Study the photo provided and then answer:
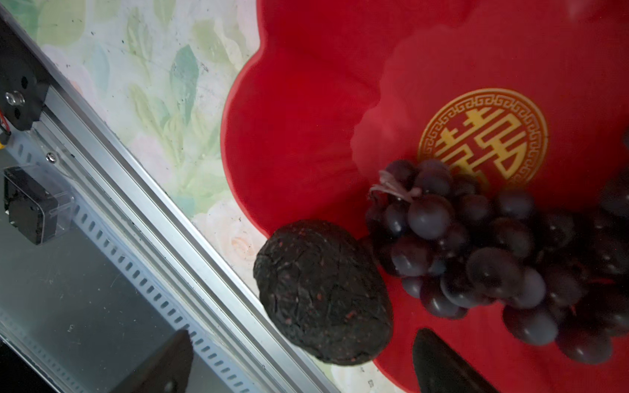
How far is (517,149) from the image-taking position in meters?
0.14

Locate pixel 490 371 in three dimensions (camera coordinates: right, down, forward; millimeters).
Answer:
(99, 93, 145)

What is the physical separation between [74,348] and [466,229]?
0.55 metres

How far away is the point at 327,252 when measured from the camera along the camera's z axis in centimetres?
10.6

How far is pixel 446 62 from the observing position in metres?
0.13

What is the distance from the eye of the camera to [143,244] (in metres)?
0.24

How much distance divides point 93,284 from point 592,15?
459mm

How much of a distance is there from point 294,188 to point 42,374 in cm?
69.8

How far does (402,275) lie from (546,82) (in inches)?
4.30

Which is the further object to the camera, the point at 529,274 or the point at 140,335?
the point at 140,335

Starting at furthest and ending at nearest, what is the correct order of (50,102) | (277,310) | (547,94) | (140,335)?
(140,335) > (50,102) > (547,94) > (277,310)

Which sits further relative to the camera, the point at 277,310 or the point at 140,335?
the point at 140,335

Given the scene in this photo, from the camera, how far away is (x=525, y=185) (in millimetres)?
141

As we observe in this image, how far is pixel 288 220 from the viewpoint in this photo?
14.2 centimetres

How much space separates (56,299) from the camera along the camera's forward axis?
1.075ft

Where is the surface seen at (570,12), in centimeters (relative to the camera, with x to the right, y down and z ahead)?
(10.9, -7.4, 11.5)

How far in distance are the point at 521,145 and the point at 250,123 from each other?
0.14 meters

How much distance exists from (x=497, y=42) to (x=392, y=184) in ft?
0.26

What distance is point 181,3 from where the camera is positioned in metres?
0.16

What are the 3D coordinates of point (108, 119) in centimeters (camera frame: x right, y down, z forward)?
(-17.3, -6.0, 20.1)

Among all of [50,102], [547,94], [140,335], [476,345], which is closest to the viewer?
[547,94]

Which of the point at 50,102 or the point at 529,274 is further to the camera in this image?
the point at 50,102

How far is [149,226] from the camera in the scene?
0.773 ft
